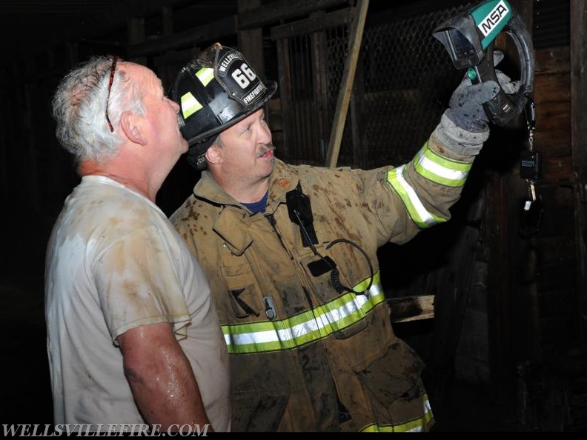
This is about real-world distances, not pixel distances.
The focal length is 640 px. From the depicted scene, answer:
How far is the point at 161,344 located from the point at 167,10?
6.78m

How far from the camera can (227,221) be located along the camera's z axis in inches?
105

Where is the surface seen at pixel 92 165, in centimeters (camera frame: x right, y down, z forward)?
(-63, -17, 200)

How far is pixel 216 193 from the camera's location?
2762 mm

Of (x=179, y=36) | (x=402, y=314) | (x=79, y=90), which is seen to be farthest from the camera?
(x=179, y=36)

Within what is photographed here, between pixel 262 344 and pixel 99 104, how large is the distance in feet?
3.90

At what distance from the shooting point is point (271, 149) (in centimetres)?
285

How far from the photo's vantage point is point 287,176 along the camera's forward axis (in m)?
2.81

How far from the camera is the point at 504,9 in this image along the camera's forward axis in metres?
2.53

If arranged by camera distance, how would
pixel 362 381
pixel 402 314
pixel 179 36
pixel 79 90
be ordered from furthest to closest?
pixel 179 36 → pixel 402 314 → pixel 362 381 → pixel 79 90

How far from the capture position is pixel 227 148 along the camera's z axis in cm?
285

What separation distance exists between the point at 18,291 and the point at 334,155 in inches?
257

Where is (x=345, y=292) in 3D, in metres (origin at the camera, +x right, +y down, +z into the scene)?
(0.21, 0.30, 2.67)

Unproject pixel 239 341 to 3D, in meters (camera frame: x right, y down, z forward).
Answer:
(-0.22, 0.50, 2.66)

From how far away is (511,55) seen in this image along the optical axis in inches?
171

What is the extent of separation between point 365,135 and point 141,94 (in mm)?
3509

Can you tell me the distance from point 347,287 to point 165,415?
110 centimetres

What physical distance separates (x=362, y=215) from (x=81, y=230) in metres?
1.32

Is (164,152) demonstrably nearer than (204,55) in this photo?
Yes

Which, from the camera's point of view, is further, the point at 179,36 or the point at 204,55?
the point at 179,36

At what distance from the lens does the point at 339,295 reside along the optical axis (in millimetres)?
2660

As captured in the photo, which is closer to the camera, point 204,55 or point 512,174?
point 204,55

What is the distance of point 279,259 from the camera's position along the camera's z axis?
266 centimetres
